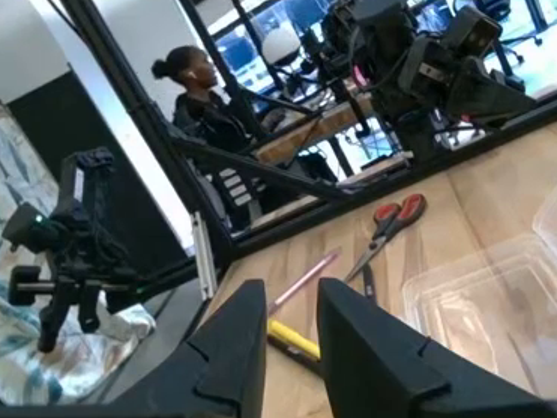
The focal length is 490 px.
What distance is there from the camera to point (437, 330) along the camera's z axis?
1.354 ft

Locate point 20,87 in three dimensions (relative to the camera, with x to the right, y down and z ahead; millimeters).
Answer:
(-1845, -863, 3424)

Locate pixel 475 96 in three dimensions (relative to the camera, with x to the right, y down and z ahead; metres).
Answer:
(0.207, -0.118, 0.529)

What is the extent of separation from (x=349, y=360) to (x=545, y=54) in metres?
4.127

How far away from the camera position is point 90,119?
11.217 feet

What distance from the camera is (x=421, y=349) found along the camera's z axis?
2.88 inches

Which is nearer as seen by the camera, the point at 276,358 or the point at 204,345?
the point at 204,345

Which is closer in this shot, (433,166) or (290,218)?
(433,166)

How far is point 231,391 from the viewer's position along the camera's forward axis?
0.059 meters

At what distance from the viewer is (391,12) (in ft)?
1.828

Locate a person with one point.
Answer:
(198,96)

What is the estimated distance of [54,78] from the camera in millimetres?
3380

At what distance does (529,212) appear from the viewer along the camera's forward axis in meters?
0.506

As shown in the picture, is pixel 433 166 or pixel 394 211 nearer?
pixel 394 211

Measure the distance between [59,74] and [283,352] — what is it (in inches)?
135.22

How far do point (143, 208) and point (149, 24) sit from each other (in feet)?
4.623

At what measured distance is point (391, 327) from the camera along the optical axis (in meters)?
0.081

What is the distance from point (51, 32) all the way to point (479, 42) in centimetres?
343.9
